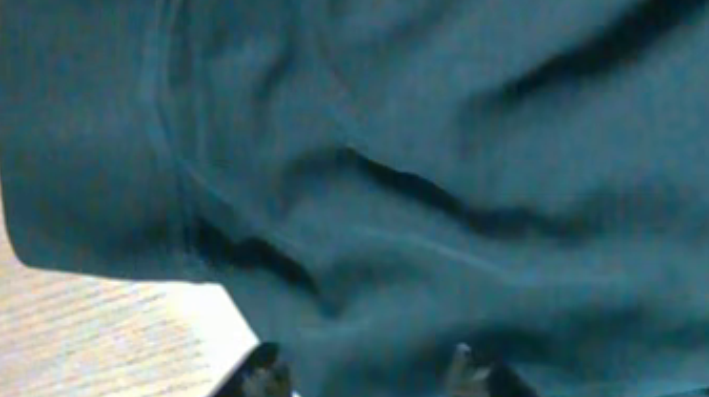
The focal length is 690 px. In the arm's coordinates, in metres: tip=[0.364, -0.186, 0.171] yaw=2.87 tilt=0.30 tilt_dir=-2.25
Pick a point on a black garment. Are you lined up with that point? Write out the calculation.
Black garment: pixel (520, 57)
Going straight down, the gripper lands at: (314, 137)
Offset right in the image: about 0.082 m
Offset up in the image: about 0.032 m
Image right, in the arm's axes = (cos(yaw), sin(yaw)) = (cos(2.87), sin(2.87)) = (-0.963, 0.268)
Image up, in the arm's axes = (-sin(yaw), cos(yaw)) = (-0.268, -0.963)
Move = offset right * image right + offset up * image up = 0.082 * (-0.963, 0.268) + 0.032 * (-0.268, -0.963) = (-0.088, -0.009) m
Target = tip + move = (0.364, -0.186) + (-0.088, -0.009) = (0.276, -0.195) m
Length of the move = sqrt((-0.088)^2 + (-0.009)^2) = 0.088 m
Lined up (within 0.02 m)? 0.088 >= 0.02, so no
